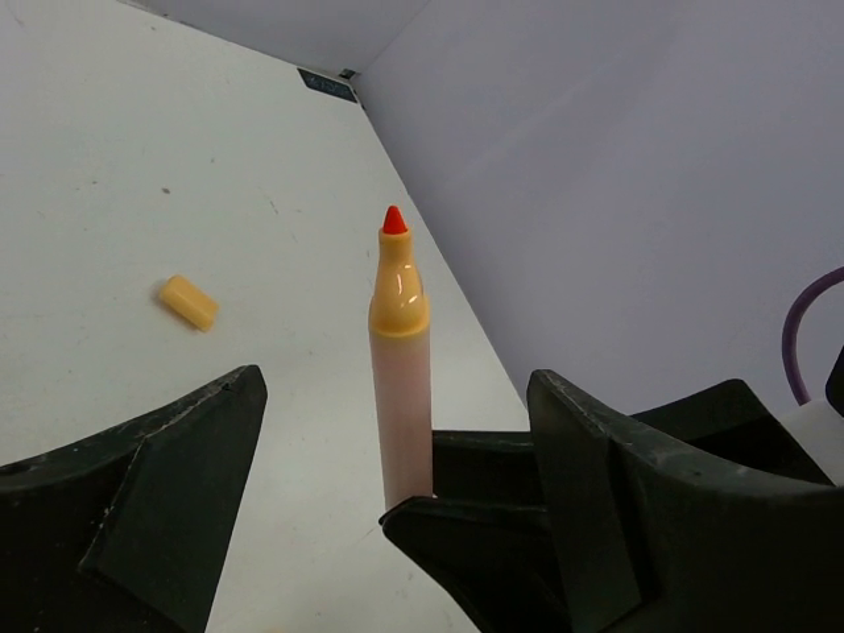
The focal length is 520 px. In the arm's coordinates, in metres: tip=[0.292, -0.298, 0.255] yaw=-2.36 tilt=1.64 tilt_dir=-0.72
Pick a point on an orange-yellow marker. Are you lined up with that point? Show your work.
Orange-yellow marker: pixel (400, 310)
Where the gripper would land if it went straight down: (78, 574)
Error right in the picture ≈ -0.026 m (measured in the arm's xy plane; from this camera angle, the point appears right of the landing spot)
Error up in the picture ≈ -0.012 m (measured in the arm's xy plane; from this camera angle, the point appears above the landing spot)
Picture right, in the arm's axes = (cos(yaw), sin(yaw)) = (cos(-2.36), sin(-2.36)) = (-0.710, -0.704)
Picture up, in the arm's axes = (-sin(yaw), cos(yaw)) = (0.704, -0.710)
Move = error right × picture right + error up × picture up = -0.026 × (-0.710, -0.704) + (-0.012) × (0.704, -0.710) = (0.010, 0.027) m
Target = tip + move = (0.292, -0.298) + (0.010, 0.027) = (0.302, -0.271) m
Distance to move = √(0.010² + 0.027²) = 0.029 m
Lined up (within 0.02 m)? 0.029 ≥ 0.02, so no
